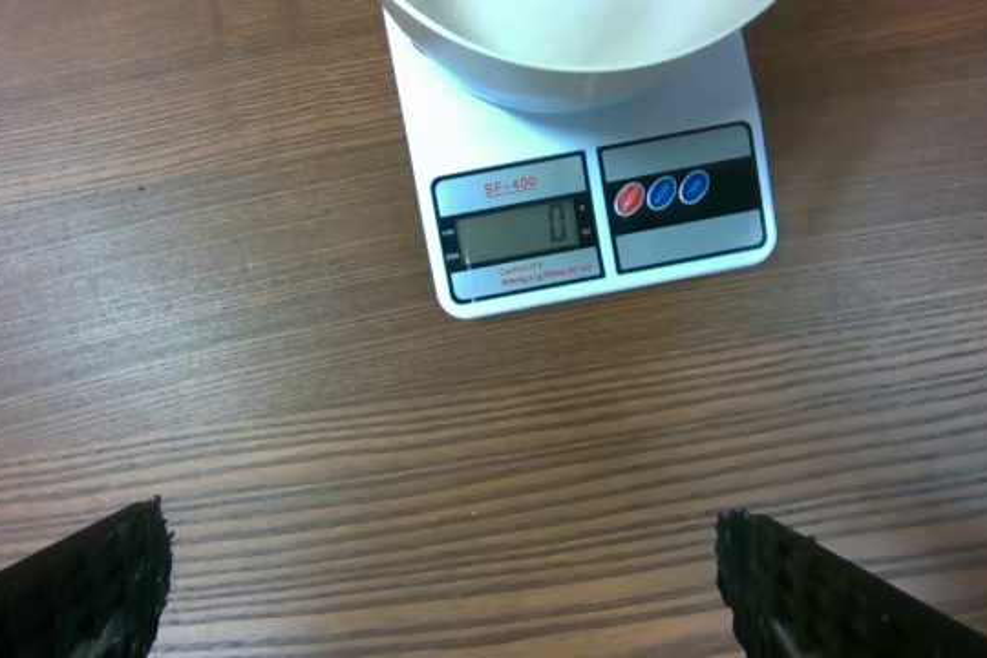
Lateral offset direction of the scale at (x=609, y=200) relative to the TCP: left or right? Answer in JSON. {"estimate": "right"}
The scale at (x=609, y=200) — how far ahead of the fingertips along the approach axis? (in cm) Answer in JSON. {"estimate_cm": 18}
